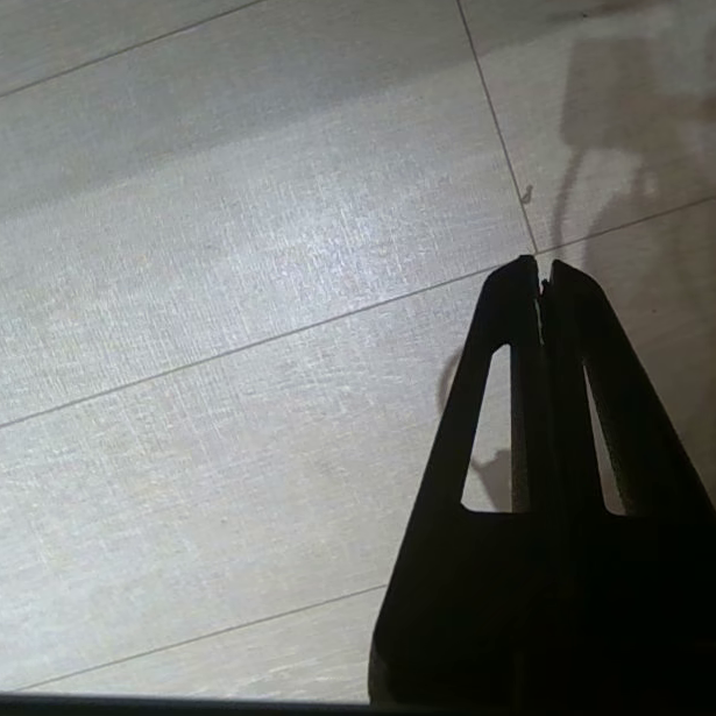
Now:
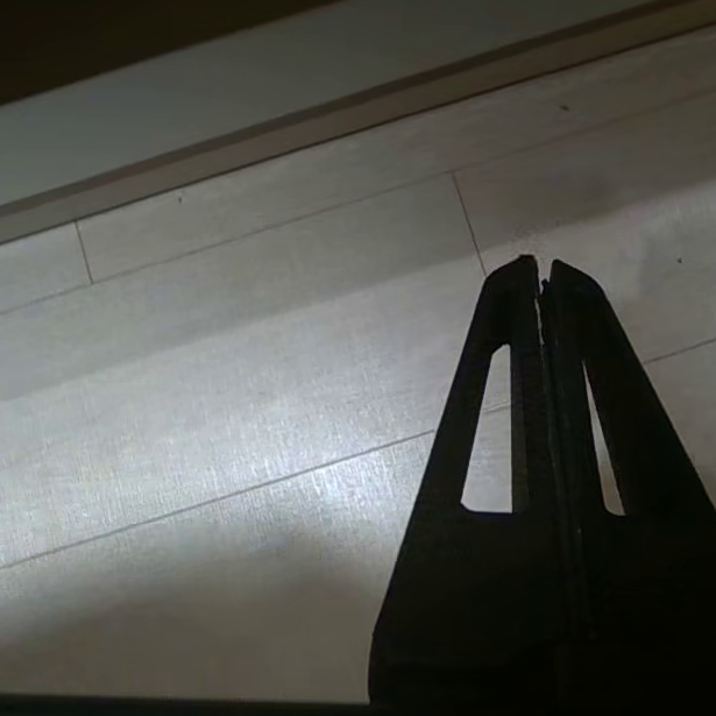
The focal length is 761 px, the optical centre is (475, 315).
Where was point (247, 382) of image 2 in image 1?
[188, 234]
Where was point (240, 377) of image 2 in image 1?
[179, 228]
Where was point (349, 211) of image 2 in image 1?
out of view
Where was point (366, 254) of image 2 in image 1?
[325, 61]
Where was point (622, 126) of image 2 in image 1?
out of view
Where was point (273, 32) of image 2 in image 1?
out of view
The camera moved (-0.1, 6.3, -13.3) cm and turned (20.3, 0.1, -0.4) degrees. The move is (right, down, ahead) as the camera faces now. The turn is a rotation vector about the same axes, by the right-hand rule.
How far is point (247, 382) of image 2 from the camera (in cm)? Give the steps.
In image 1: (188, 234)
Lens distortion: small
Corrected for the turn = (188, 234) rotated by (-20.3, -0.1, 0.4) degrees = (179, 506)
Shift in y = 506 − 382 = 124 px
Pixels from centre = 506 − 315 = 191 px
Depth = (focal length × move down − pixels from centre × move ahead) ÷ shift = (761 × 6.3 − 191 × (-13.3)) ÷ 124 = (4794.3 − (-2540.3)) ÷ 124 = 7334.6 ÷ 124 = 59.2 cm
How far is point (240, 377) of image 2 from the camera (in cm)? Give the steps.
In image 1: (179, 228)
Lens distortion: small
Corrected for the turn = (179, 228) rotated by (-20.3, -0.1, 0.4) degrees = (170, 499)
Shift in y = 499 − 377 = 122 px
Pixels from centre = 499 − 315 = 184 px
Depth = (focal length × move down − pixels from centre × move ahead) ÷ shift = (761 × 6.3 − 184 × (-13.3)) ÷ 122 = (4794.3 − (-2447.2)) ÷ 122 = 7241.5 ÷ 122 = 59.4 cm
